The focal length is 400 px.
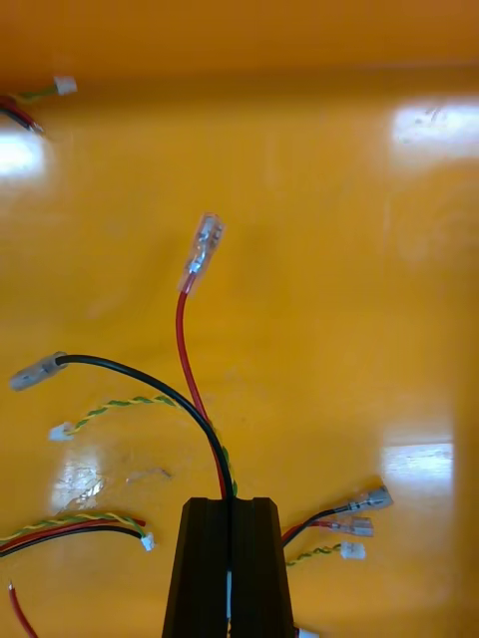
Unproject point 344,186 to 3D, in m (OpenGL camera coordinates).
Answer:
(0.038, 0.044, -0.130)

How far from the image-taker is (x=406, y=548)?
0.173 metres

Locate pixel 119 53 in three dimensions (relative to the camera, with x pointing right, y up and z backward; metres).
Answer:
(-0.030, 0.071, -0.104)

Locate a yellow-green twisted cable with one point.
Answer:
[131,404]

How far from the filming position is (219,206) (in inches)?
5.15

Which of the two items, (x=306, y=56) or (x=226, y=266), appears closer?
(x=306, y=56)

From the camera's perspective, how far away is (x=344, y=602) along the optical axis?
180 millimetres

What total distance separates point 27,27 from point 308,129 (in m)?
0.080

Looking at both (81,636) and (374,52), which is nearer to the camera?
(374,52)

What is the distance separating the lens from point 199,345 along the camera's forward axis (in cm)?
14.4

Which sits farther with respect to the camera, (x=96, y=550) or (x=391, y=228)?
(x=96, y=550)

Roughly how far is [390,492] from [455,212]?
11.4 centimetres

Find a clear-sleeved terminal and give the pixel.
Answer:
(206, 243)

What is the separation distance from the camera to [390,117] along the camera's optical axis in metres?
0.125

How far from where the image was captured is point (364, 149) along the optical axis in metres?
0.127

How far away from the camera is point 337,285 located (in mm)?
139

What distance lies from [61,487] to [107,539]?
0.031 meters

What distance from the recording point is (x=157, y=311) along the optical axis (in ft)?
0.458

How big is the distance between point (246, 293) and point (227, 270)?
11 millimetres
